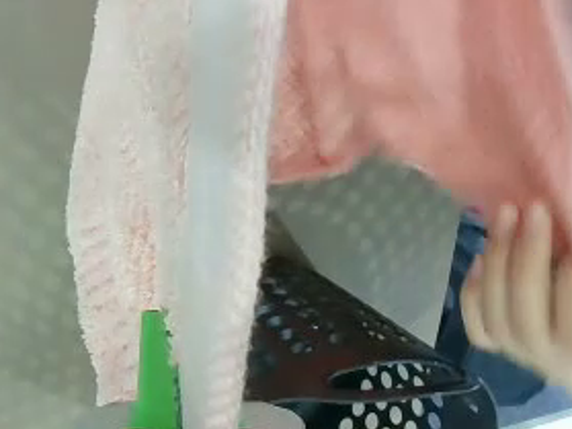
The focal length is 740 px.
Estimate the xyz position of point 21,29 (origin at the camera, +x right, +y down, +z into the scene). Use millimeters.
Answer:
(-172, -122, 456)

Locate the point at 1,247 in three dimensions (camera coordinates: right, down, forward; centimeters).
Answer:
(-20.2, 2.5, 50.2)

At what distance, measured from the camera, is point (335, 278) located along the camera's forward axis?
24.39 inches

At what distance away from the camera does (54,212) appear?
0.508 metres

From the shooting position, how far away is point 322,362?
15.41 inches

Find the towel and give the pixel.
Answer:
(197,74)

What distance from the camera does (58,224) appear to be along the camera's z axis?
0.512m

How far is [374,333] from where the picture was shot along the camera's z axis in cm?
43.4

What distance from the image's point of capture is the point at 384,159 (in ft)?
1.957

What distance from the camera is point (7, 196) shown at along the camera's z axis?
1.612ft

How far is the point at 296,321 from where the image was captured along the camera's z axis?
44.6cm

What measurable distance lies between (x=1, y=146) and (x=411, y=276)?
365mm

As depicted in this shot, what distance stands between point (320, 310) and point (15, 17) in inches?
10.80
